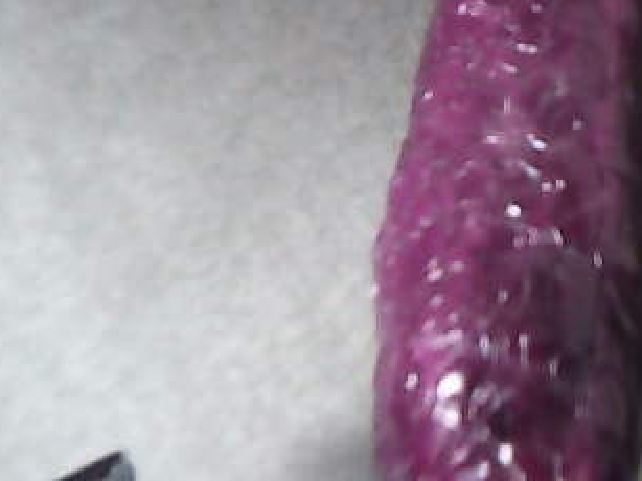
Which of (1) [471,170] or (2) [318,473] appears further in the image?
(2) [318,473]

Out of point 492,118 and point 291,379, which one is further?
point 291,379

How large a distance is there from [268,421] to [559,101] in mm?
76

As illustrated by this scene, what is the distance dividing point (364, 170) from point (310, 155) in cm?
1.0

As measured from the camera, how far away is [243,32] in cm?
18.3

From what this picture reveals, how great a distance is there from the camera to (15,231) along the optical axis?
18.6 centimetres

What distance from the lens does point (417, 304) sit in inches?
5.46

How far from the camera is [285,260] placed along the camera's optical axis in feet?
0.570

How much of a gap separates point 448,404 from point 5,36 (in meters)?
0.116

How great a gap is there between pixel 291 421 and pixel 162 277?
3.6 centimetres

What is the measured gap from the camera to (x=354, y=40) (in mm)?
178

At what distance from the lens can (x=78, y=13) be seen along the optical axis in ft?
0.626

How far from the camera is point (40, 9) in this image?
0.193 metres

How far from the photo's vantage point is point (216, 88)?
182mm

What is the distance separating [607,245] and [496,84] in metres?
0.030

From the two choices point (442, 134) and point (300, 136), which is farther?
point (300, 136)

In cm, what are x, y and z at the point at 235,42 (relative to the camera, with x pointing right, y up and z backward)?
(-1.5, 3.7, -18.3)

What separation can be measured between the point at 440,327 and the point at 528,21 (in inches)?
1.92

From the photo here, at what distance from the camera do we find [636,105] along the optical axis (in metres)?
0.140

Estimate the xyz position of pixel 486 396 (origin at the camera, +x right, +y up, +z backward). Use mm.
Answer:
(23, -22, -129)

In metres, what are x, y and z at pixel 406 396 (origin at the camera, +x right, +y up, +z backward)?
(0.012, -0.023, -0.137)
